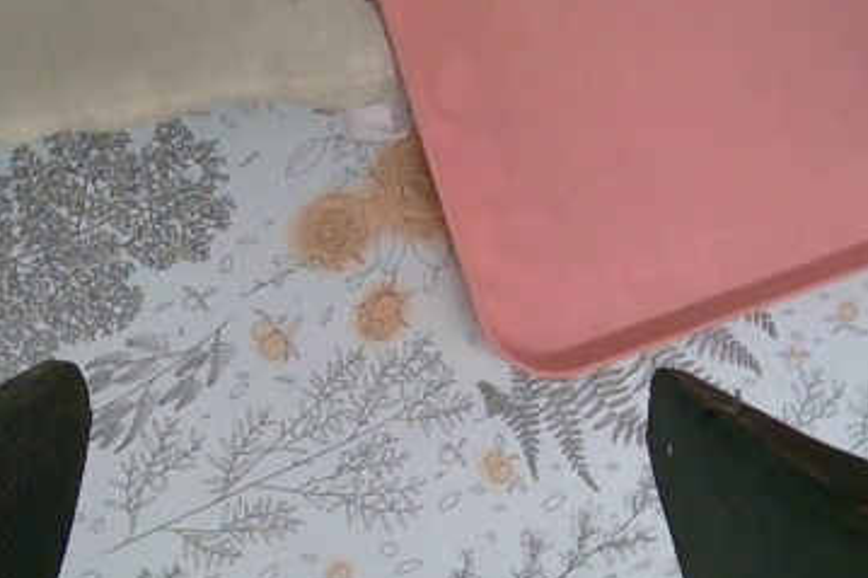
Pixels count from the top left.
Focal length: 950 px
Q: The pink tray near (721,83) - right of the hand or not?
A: Yep
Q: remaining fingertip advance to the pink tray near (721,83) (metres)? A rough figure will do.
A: 0.24 m
